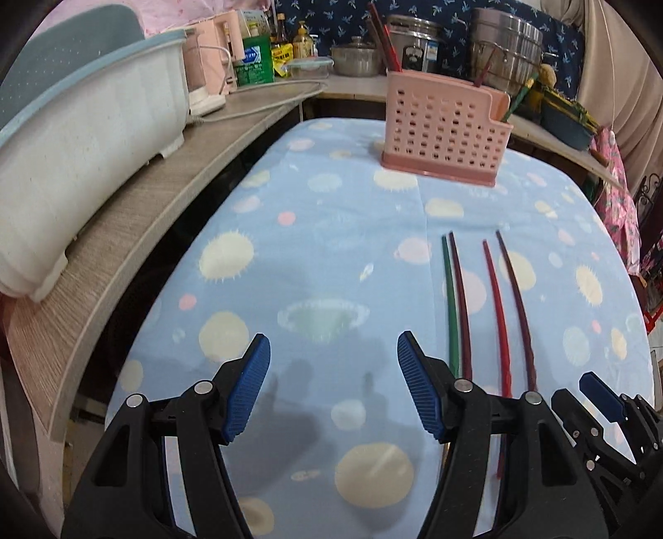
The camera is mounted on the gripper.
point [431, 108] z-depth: 10.5 in
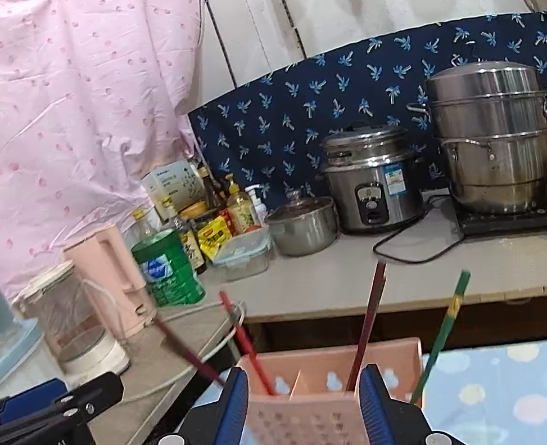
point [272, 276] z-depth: 32.9 in
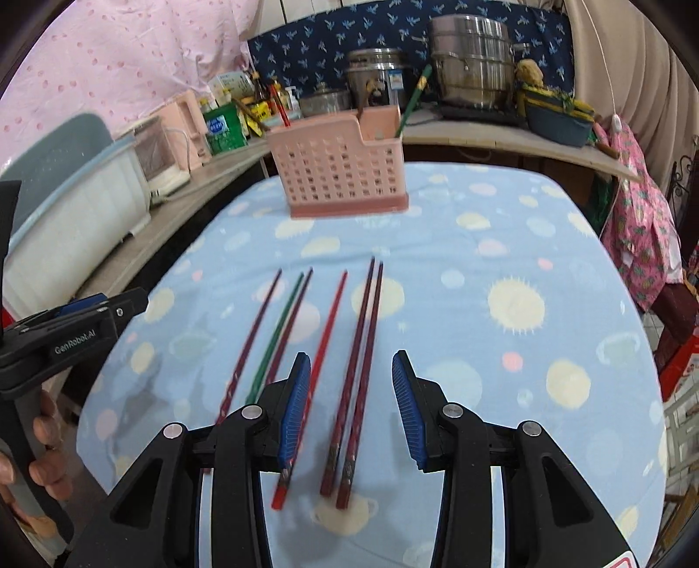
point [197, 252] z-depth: 16.1 in
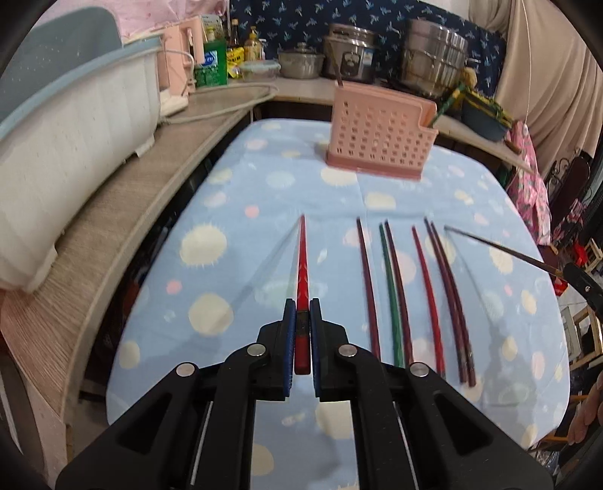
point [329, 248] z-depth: 11.0 in
